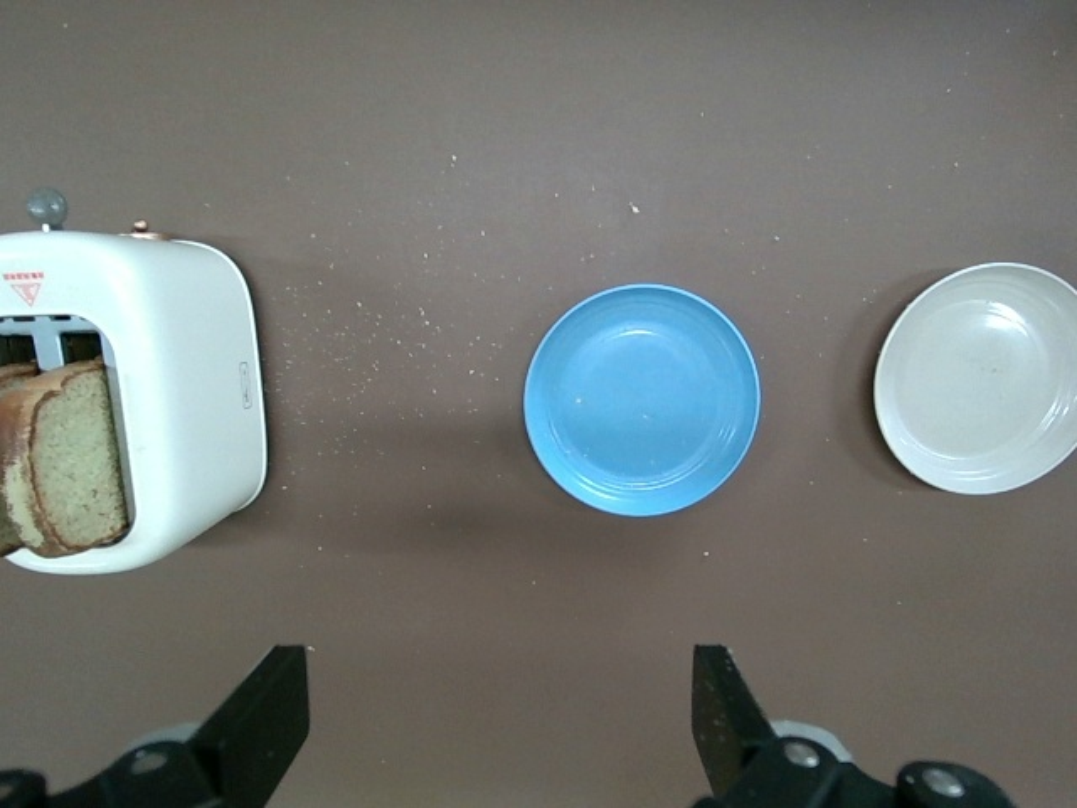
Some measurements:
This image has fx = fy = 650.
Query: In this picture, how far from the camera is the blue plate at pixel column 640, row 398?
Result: 564 millimeters.
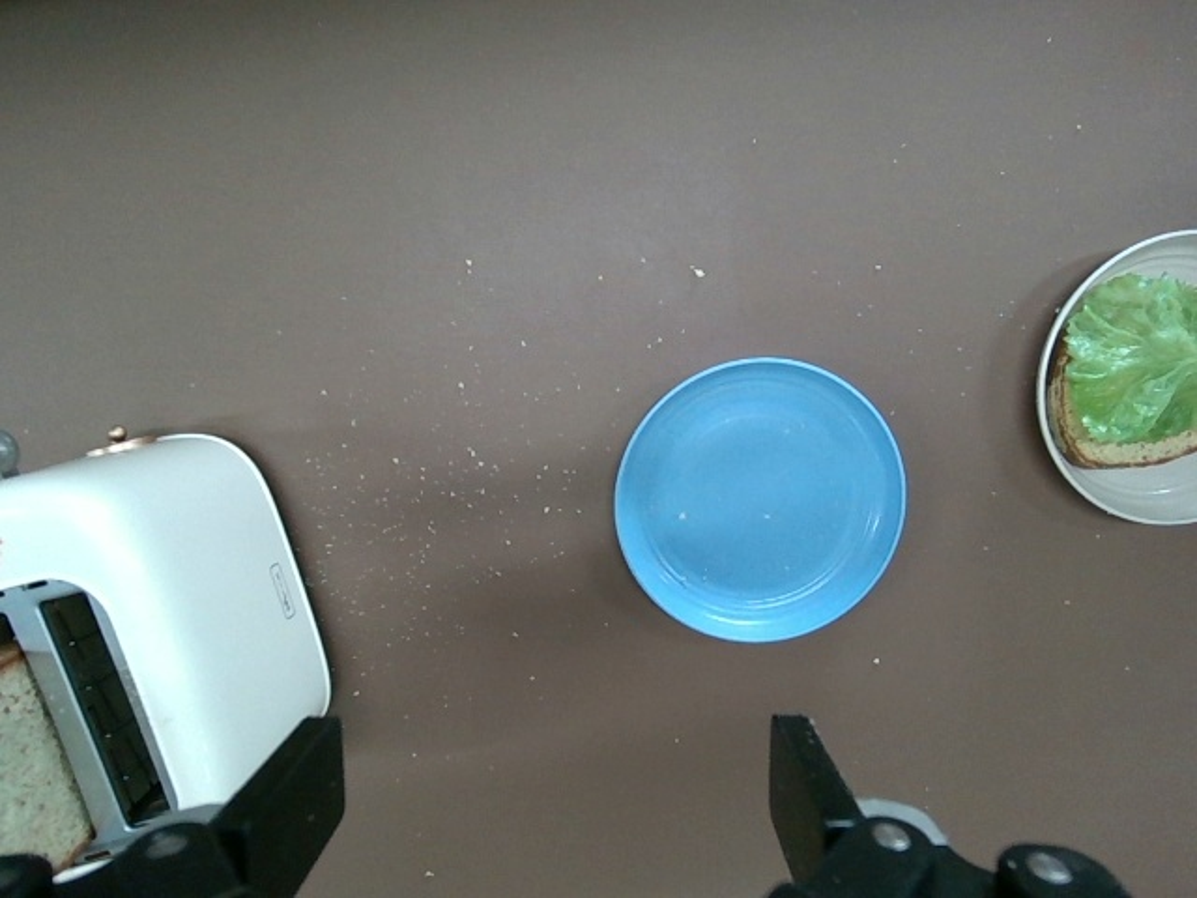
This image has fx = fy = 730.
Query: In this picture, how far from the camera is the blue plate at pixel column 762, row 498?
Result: 508 millimeters.
